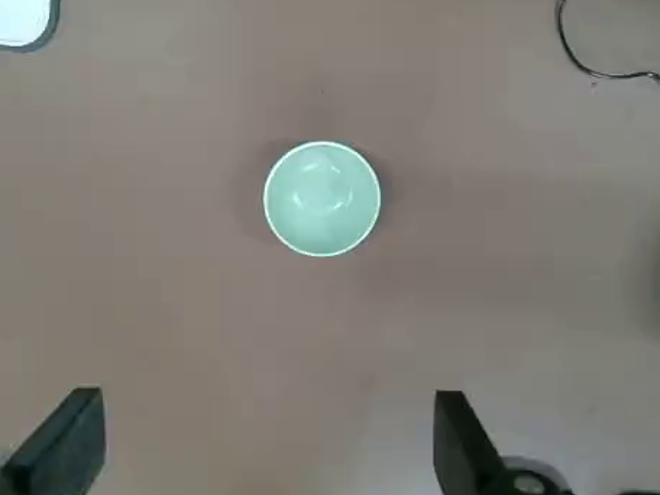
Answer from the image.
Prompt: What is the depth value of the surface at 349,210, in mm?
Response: approx. 615 mm

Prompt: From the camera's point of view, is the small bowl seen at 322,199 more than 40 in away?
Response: no

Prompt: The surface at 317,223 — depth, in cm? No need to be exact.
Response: approx. 62 cm

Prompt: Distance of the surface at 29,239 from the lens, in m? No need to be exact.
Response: approx. 0.62 m

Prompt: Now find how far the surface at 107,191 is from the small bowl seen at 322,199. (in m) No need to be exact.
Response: approx. 0.24 m

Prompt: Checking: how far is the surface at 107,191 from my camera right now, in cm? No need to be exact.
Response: approx. 61 cm

